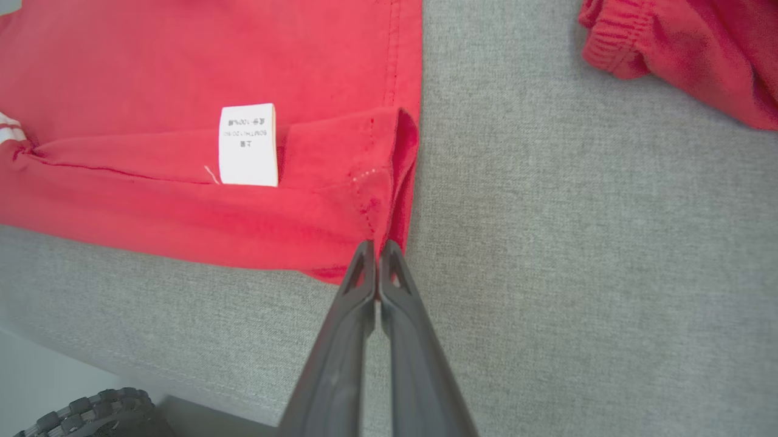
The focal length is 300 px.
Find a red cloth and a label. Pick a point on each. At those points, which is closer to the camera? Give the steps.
Red cloth: pixel (125, 70), depth ~ 17.5 cm
Label: pixel (247, 122), depth ~ 11.9 cm
Comparison: 11.9 < 17.5
Closer to the camera: label
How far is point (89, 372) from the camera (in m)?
0.152
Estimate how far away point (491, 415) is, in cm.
11.4
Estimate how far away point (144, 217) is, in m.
0.150
